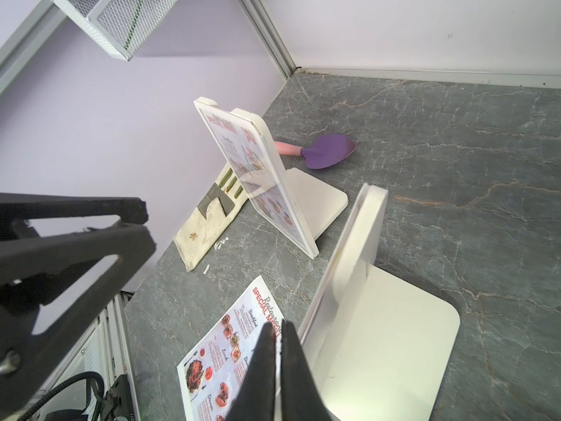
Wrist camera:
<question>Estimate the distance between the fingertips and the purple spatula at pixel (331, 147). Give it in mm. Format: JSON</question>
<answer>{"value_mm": 370}</answer>
